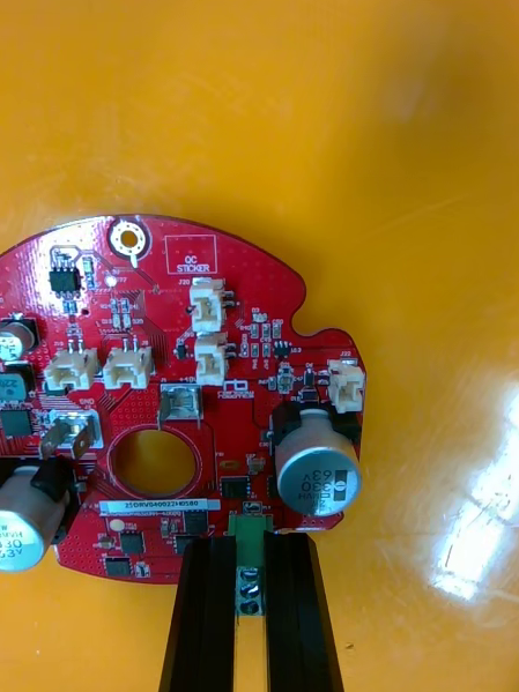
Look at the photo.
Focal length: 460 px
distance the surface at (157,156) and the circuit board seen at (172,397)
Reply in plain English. Around 5.1 cm.
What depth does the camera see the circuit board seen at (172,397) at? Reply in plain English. I'd say 9.5 cm.
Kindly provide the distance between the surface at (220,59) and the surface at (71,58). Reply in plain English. About 3.0 cm.
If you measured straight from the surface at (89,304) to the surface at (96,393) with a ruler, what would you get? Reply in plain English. Just about 1.9 cm.
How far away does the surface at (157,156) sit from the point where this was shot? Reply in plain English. About 9.3 cm from the camera.
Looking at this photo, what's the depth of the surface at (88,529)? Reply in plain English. It's 10.5 cm away.
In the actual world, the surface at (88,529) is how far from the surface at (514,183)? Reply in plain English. 12.2 cm
